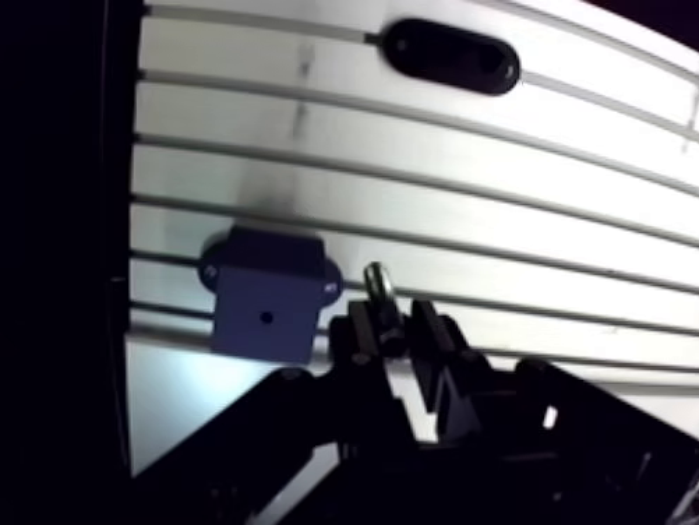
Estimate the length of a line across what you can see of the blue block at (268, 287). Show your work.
True size ~ 9.9 cm
Edge pixels: (257, 358), (277, 232)
Apparent size = sqrt((277 - 257)**2 + (358 - 232)**2) = 128 px
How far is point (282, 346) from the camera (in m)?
0.390
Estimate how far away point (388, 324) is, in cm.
16.3
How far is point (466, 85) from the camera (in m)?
0.358
